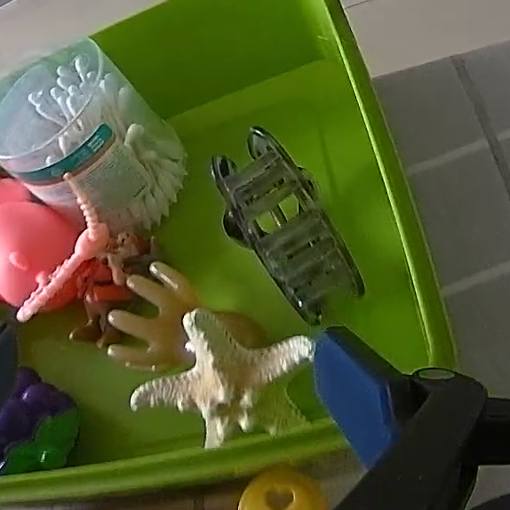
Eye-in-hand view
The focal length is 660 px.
If a person described the white starfish as being to the left of the cotton-swab jar here, did they make an error? Yes.
If a tape measure were stretched from the cotton-swab jar to the white starfish, which way would it unroll in the image, left or right? Right.
If the photo is trimmed a little at a time from the bottom, which of the cotton-swab jar or the white starfish gets cut off first? The white starfish.
